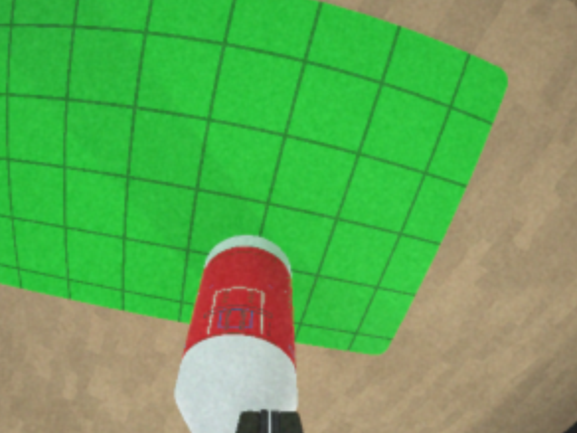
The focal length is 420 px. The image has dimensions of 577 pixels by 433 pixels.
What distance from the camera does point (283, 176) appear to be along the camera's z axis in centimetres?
27.8

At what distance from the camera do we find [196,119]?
0.849 feet

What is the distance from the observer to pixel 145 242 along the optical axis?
0.972 feet

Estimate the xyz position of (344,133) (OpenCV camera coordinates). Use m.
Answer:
(0.036, -0.054, 0.266)

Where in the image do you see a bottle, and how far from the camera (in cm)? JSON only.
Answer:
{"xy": [236, 350], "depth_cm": 19.2}

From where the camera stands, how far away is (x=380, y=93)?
0.834ft

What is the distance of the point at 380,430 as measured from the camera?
1.340 feet

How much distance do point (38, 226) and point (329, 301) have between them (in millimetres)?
238

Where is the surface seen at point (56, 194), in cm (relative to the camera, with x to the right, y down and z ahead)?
(-17.0, -2.1, 27.6)

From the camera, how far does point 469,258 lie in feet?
1.021

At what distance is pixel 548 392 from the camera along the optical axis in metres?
0.397

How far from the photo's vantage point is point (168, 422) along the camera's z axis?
39.5 cm
